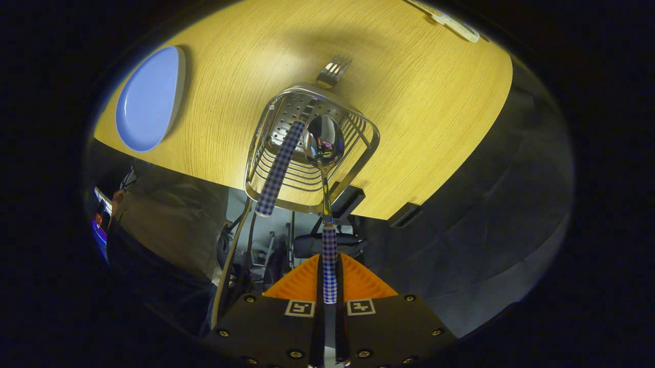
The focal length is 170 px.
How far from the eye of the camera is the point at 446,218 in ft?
1.331

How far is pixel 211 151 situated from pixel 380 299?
279 mm

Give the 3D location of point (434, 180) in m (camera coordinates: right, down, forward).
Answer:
(0.212, -0.025, 0.302)

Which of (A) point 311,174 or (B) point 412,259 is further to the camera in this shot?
(B) point 412,259

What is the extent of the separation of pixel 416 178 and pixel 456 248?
1.025ft

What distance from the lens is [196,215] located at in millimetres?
308

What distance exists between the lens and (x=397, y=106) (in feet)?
0.602

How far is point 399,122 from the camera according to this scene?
0.203m

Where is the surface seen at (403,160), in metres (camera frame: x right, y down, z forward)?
(0.118, -0.057, 0.256)

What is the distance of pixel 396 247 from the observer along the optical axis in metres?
0.588

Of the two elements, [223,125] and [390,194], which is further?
[390,194]

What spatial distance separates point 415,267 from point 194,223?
2.249 feet

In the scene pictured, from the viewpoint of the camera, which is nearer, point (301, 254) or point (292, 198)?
point (292, 198)

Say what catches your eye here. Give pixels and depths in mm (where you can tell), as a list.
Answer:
- blue plate (149, 100)
- wire cutlery holder (288, 110)
- fork (287, 153)
- table (419, 102): 178 mm

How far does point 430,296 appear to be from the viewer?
0.388 meters

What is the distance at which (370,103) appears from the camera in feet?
0.591

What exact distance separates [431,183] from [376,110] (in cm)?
22.0

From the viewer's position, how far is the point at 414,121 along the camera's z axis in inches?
7.92
